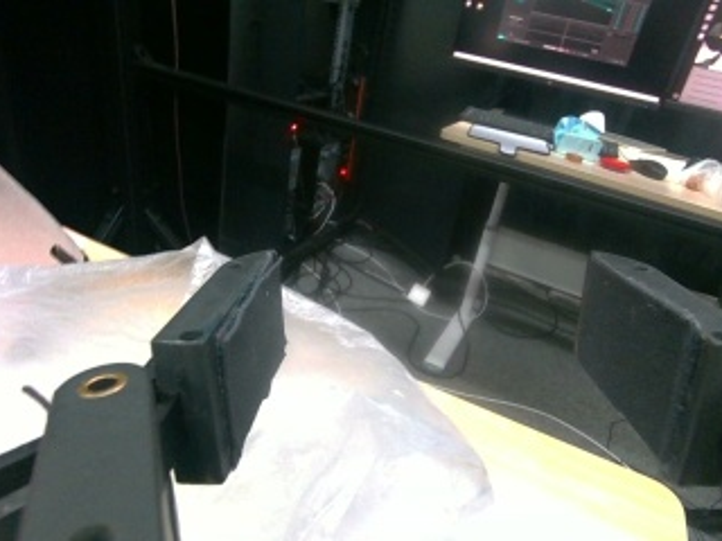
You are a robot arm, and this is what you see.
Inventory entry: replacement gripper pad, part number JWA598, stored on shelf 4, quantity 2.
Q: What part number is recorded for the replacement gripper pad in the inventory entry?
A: The recorded part number is JWA598.
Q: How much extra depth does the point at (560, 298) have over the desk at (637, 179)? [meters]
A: around 0.91 m
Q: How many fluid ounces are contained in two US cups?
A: Two US cups contain 16 US fluid ounces.
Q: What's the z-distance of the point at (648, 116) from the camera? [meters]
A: around 1.33 m
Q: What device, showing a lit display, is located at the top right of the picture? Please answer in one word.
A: Monitor
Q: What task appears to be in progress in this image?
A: Handling a plastic bag, possibly
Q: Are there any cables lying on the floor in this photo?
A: Yes, there are.
